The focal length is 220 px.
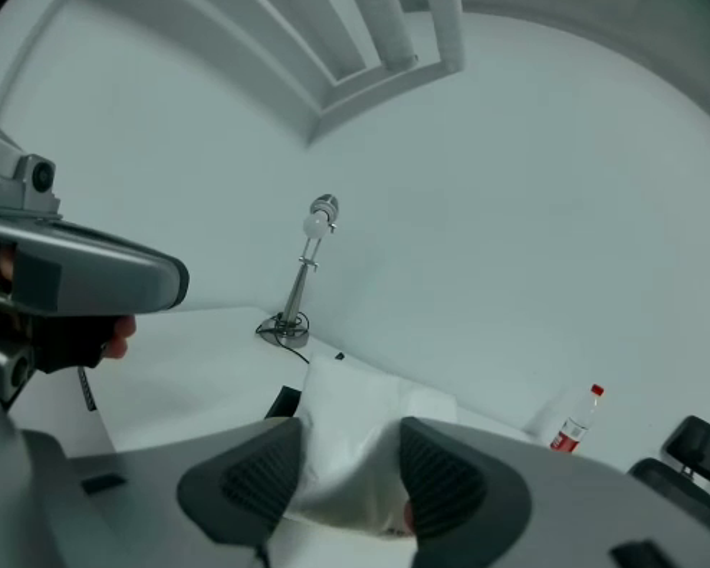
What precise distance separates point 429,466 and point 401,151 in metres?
0.792

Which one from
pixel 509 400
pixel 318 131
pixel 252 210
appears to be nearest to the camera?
pixel 509 400

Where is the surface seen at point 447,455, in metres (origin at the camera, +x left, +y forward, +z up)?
(-0.035, 0.062, -0.062)

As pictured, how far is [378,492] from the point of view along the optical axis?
0.085m

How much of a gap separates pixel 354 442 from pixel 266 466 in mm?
48

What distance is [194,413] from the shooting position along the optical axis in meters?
0.250

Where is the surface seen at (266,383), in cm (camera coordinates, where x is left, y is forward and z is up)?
(18.2, 39.4, -20.1)

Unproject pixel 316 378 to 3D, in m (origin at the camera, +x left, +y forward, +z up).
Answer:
(0.022, 0.114, -0.054)

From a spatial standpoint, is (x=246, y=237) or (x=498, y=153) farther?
(x=246, y=237)

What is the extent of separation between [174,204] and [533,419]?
117.9 cm

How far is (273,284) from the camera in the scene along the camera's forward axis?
0.825m

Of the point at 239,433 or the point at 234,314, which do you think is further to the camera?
the point at 234,314

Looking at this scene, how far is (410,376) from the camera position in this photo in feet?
1.983

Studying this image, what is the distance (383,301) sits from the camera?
0.655 m

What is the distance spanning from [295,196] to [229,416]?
777 millimetres

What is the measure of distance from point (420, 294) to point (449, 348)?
0.177 metres

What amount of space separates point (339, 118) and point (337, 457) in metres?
1.010

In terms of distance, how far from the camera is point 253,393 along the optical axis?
352 millimetres

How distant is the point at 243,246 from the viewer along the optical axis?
27.89 inches

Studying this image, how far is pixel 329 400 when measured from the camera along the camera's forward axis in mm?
107

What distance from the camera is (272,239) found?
799 mm

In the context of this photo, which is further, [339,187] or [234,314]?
[339,187]

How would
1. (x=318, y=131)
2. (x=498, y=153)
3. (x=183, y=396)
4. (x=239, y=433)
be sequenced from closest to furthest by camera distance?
1. (x=239, y=433)
2. (x=183, y=396)
3. (x=498, y=153)
4. (x=318, y=131)
